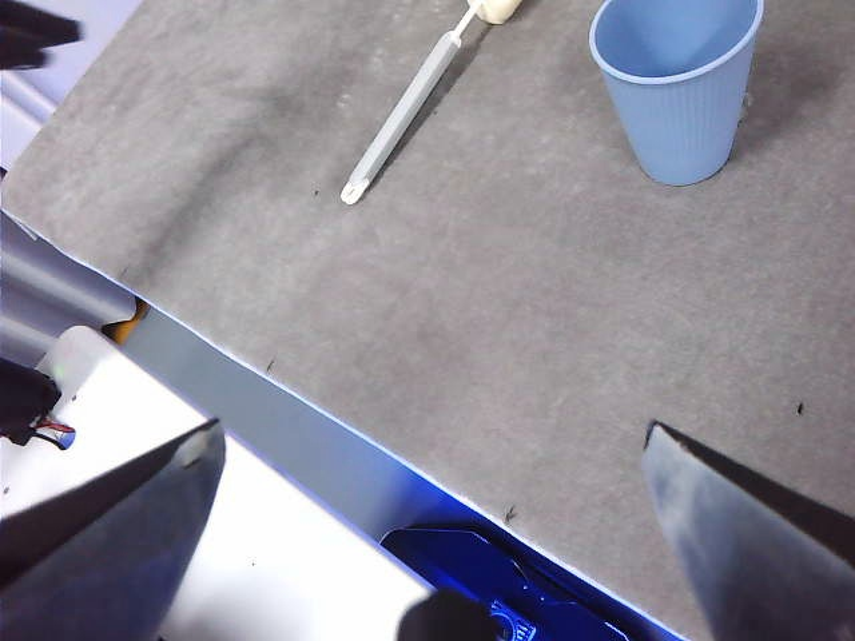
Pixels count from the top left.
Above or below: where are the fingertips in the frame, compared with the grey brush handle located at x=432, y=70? Below
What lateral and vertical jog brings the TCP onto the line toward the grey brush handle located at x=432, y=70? 0.4 cm to the left; 8.3 cm up
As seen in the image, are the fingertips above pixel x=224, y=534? Yes
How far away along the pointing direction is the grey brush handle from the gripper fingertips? Approx. 41.7 cm
